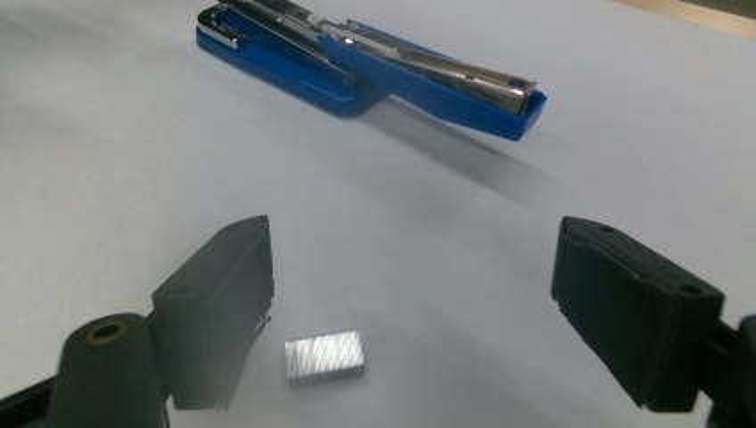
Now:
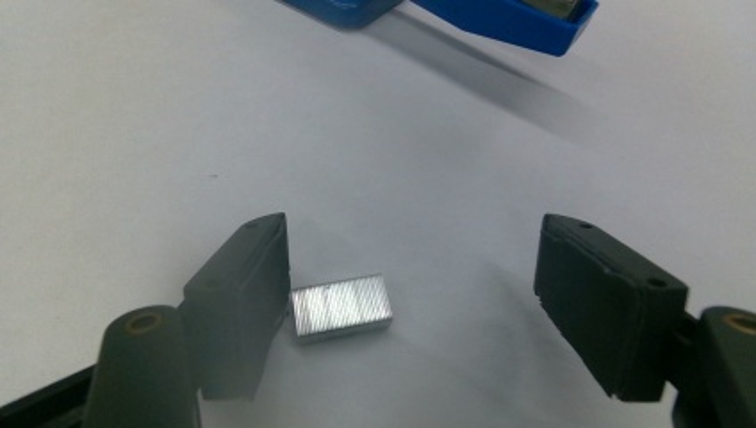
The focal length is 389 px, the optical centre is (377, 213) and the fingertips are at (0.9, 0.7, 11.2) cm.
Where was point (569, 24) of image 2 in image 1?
[519, 117]
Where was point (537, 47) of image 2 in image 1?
[499, 133]
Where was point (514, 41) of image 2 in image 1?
[480, 128]
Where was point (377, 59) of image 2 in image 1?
[369, 142]
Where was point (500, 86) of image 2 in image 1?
[475, 162]
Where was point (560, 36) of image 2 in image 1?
[514, 126]
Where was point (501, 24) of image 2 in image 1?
[467, 115]
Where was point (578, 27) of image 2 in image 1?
[527, 119]
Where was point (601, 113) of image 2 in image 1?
[566, 183]
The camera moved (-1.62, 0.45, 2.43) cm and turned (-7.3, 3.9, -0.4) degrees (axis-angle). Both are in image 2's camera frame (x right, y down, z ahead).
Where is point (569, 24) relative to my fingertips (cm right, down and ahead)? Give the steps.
Same point in image 1: (519, 117)
Lens distortion: small
Without the rotation = (519, 117) rotated by (7.3, -3.9, 0.4) degrees = (496, 66)
Disparity in x = 496 - 569 = -73 px
Pixels from centre = 496 - 377 = 119 px
Depth = (focal length * move right - pixels from centre * move ahead) / disparity = (389 * (-1.62) - 119 * 2.43) / (-73) = (-630.18 - 289.17) / (-73) = -919.35 / (-73) = 12.6 cm
Right of the camera = (x - centre x) * depth / focal length = (569 - 377) * 12.6 / 389 = 6.2 cm
Down from the camera = (y - centre y) * depth / focal length = (24 - 213) * 12.6 / 389 = -6.1 cm
Offset = (right, down, depth) - fingertips = (6.2, -6.1, 12.6) - (0.9, 0.7, 11.2) = (5.3, -6.8, 1.4) cm
Between the fingers? no
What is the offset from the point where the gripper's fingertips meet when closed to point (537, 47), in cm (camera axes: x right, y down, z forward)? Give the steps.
Same point in image 1: (499, 133)
Lens distortion: small
Without the rotation = (499, 133) rotated by (7.3, -3.9, 0.4) degrees = (475, 83)
Disparity in x = 475 - 537 = -62 px
Pixels from centre = 475 - 377 = 98 px
Depth = (focal length * move right - pixels from centre * move ahead) / disparity = (389 * (-1.62) - 98 * 2.43) / (-62) = (-630.18 - 238.14) / (-62) = -868.32 / (-62) = 14.0 cm
Right of the camera = (x - centre x) * depth / focal length = (537 - 377) * 14.0 / 389 = 5.8 cm
Down from the camera = (y - centre y) * depth / focal length = (47 - 213) * 14.0 / 389 = -6.0 cm
Offset = (right, down, depth) - fingertips = (5.8, -6.0, 14.0) - (0.9, 0.7, 11.2) = (4.9, -6.7, 2.8) cm
Between the fingers? no
